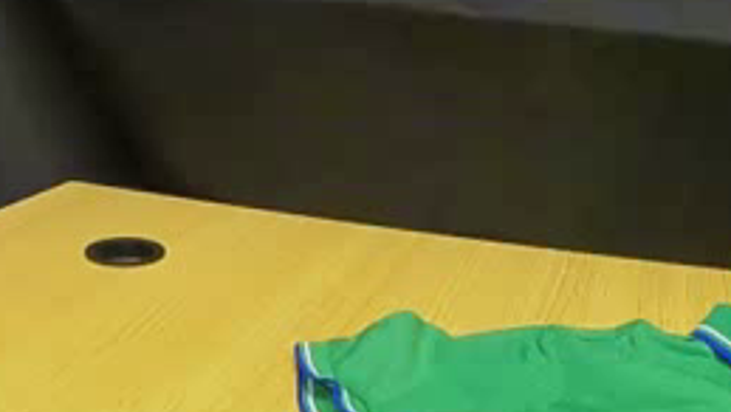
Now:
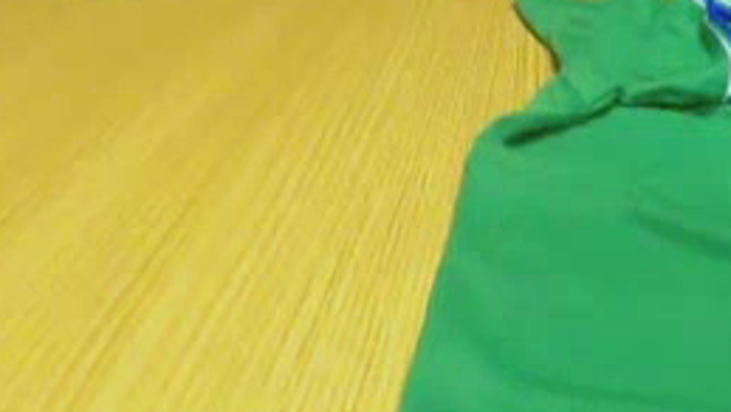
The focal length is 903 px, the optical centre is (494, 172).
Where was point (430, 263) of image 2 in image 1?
out of view
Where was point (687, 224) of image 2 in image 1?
out of view
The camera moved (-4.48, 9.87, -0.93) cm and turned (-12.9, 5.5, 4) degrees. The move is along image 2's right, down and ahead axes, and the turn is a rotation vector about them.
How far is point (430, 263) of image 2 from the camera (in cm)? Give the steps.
Same point in image 1: out of view, so can't triangulate
Estimated depth ≈ 25.5 cm
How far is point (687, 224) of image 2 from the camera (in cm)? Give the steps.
Same point in image 1: out of view, so can't triangulate
Estimated depth ≈ 27.3 cm
